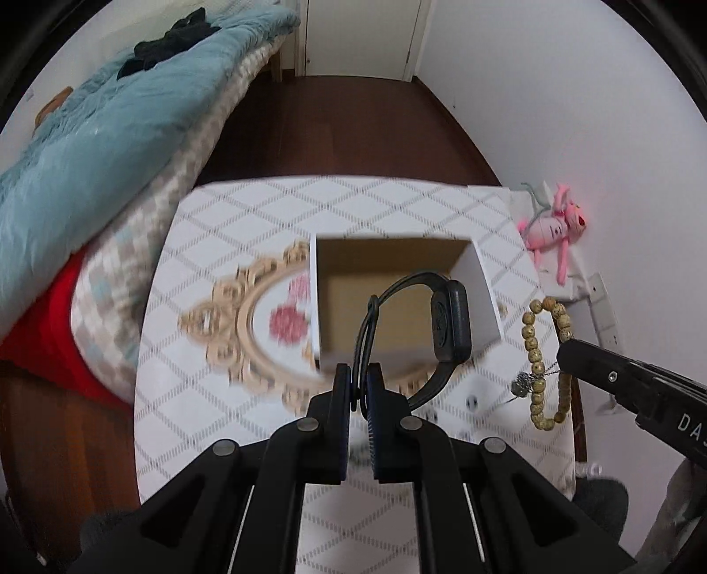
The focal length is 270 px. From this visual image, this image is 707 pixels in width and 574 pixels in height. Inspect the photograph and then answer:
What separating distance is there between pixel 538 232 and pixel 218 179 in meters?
1.227

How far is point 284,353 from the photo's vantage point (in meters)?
0.277

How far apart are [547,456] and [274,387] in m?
0.359

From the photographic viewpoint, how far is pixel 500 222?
40.2 centimetres

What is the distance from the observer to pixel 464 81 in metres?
1.077

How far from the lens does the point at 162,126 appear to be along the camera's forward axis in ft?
0.992

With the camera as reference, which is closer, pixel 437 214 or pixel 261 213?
pixel 261 213

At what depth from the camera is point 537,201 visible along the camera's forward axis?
74.5cm

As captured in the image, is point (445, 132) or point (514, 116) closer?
point (514, 116)

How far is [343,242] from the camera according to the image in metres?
0.270

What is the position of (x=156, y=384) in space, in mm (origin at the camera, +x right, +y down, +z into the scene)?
(-229, 97, 239)

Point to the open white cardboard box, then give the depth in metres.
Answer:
(480,286), 0.269 metres

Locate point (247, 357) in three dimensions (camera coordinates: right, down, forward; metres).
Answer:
(-0.116, 0.062, 0.270)

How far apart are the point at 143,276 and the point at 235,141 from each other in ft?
3.649

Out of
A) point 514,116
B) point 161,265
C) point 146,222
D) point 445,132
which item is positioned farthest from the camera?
point 445,132

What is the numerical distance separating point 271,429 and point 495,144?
1.372m

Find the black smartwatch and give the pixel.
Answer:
(448, 319)

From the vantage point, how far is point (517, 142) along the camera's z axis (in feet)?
2.795

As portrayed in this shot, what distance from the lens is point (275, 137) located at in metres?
1.118
